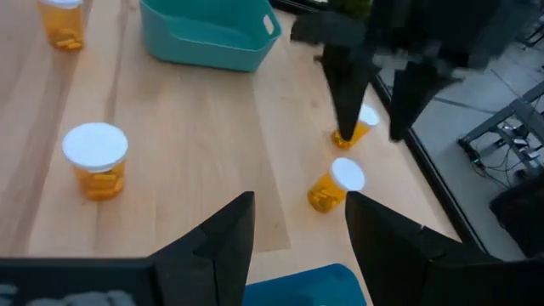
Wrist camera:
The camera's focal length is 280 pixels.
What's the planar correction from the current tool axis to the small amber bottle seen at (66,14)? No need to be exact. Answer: 10 inches left, 4 inches up
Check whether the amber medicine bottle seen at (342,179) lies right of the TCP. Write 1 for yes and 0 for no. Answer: 1
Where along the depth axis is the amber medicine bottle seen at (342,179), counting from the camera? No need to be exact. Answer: 12 inches
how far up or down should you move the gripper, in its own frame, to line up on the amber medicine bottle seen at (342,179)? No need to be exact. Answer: 3 inches down
